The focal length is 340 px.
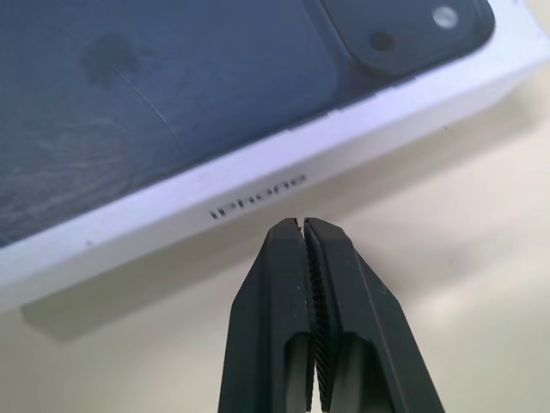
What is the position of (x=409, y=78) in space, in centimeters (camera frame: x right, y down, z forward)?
(3.7, -3.4, 9.0)

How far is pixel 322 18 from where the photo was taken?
0.303 feet

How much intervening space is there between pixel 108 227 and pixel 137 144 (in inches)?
0.88

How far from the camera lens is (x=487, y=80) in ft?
0.290

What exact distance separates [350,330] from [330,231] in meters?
0.028

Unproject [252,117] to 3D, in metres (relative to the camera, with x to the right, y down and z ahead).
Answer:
(-0.005, -0.023, 0.089)

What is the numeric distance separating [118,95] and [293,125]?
4.8 centimetres

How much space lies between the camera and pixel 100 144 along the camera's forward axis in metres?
0.088

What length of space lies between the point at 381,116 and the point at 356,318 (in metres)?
0.052

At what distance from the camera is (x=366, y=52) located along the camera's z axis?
0.091 meters

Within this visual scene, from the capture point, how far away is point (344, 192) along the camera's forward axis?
0.354 feet

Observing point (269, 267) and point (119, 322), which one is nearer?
point (269, 267)

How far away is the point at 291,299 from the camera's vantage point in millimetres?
63

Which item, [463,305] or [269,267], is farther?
[463,305]

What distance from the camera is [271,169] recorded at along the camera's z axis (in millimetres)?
85

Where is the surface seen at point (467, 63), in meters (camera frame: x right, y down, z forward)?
(0.053, -0.038, 0.090)

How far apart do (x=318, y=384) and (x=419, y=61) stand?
85 mm

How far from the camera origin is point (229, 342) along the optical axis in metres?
0.060

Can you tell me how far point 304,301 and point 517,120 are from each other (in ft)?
0.341

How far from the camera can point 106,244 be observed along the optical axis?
0.282 ft
